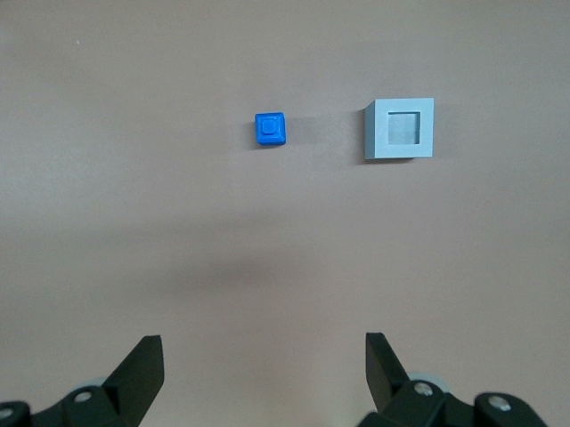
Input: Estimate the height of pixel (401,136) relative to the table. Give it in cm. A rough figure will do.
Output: About 7 centimeters
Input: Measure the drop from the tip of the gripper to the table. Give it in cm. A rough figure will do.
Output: About 48 centimeters
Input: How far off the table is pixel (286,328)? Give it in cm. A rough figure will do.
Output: About 0 centimeters
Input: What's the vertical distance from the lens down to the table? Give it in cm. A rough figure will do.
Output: About 63 centimeters
